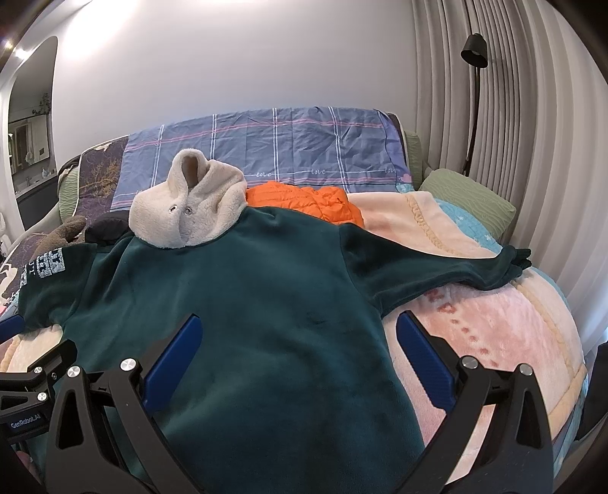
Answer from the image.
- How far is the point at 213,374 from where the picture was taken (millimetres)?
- ~224 millimetres
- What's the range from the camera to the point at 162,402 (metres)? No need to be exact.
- ~0.06 metres
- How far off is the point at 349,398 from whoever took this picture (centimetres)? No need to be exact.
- ~18 centimetres
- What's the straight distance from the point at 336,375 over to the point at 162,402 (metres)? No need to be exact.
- ~0.18 metres
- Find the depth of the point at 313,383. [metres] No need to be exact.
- ~0.21 metres
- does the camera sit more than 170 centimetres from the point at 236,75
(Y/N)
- N
